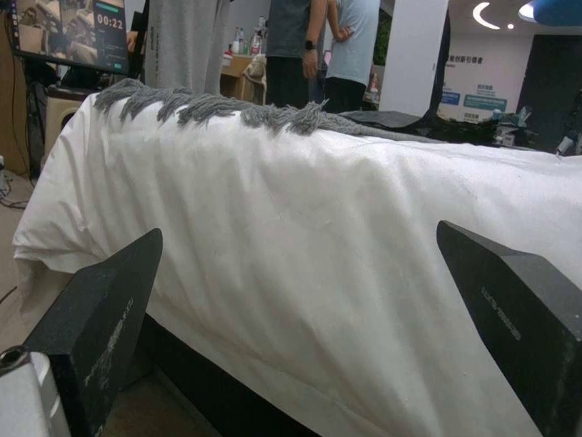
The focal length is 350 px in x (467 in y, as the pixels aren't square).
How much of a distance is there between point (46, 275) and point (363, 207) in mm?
578

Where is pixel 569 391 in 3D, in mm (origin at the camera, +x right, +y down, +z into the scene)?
(63, 30, 81)

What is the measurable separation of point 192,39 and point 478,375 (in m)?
0.97

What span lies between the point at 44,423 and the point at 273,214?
0.846 ft

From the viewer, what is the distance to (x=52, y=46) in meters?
1.73

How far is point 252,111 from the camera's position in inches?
14.60

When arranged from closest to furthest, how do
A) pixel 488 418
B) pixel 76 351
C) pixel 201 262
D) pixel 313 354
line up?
pixel 76 351, pixel 488 418, pixel 313 354, pixel 201 262

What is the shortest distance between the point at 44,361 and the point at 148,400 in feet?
2.66

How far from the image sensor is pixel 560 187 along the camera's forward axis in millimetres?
237

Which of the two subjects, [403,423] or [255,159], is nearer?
[403,423]

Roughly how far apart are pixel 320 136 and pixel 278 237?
79mm

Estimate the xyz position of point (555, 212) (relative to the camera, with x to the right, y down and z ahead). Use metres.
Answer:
(0.169, -0.003, 0.231)

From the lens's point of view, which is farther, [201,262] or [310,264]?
[201,262]

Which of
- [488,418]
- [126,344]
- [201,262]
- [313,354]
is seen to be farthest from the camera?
[201,262]

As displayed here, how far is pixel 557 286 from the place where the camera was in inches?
3.60

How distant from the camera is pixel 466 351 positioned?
0.23m

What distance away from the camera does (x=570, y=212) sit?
0.23m

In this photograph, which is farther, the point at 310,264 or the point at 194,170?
the point at 194,170

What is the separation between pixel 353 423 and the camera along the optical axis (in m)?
0.29

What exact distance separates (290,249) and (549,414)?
0.23 m

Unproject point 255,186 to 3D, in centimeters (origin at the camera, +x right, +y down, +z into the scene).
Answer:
(-3.5, -2.3, 32.9)

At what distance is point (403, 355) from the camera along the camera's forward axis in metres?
0.25

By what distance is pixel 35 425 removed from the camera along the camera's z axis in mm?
60
